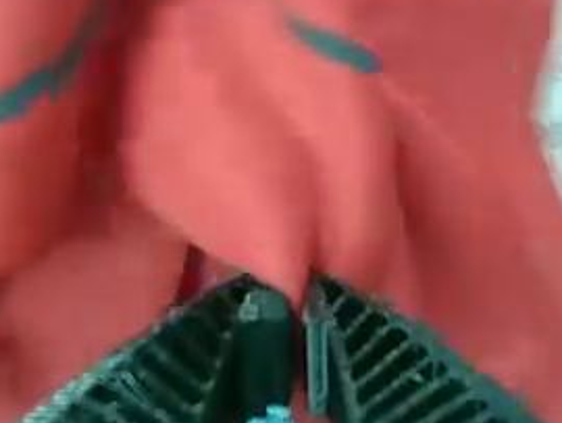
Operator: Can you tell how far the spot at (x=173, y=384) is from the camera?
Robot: 4.1 in or so.
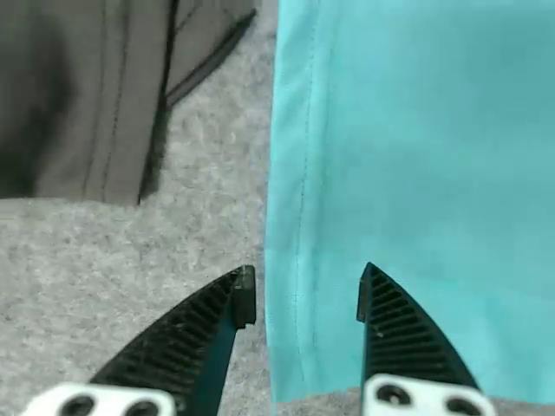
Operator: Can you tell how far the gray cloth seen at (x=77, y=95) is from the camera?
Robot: 4.7 in or so.
